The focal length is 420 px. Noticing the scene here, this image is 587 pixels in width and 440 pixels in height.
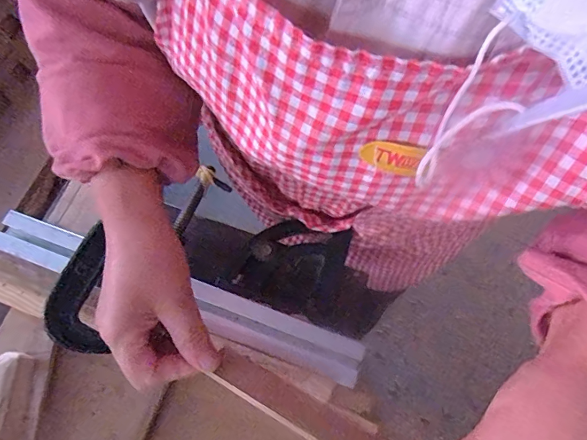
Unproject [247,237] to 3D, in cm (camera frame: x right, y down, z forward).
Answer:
(-5.0, 1.9, 44.4)

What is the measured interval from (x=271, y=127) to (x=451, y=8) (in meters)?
0.09

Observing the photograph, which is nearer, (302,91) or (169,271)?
(302,91)

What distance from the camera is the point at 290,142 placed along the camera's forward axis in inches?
8.48

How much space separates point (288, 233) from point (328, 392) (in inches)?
6.71

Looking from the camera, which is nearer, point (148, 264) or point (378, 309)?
point (148, 264)

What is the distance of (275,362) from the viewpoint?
1.201 ft

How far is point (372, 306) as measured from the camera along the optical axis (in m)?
0.40

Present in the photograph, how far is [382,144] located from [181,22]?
0.423 feet

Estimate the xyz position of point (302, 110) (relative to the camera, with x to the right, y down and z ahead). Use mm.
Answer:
(4, -52, 198)

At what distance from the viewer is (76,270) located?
360 mm

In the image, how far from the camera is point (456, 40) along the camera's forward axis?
0.569 ft

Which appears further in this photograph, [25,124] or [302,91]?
[25,124]

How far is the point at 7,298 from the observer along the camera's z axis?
383 mm

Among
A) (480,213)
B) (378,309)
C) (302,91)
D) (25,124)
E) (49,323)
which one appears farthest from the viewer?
(25,124)

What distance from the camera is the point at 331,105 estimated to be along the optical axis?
0.621 ft

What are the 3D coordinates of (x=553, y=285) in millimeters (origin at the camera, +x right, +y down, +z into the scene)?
(154, 39, 261)

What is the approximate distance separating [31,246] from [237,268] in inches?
7.95

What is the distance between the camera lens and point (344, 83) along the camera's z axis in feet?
0.59

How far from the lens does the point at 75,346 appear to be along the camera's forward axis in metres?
0.35

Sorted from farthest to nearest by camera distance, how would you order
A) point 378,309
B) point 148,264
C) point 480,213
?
point 378,309
point 148,264
point 480,213

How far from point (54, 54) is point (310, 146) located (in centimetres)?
18.5

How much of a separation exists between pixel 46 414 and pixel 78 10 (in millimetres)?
333
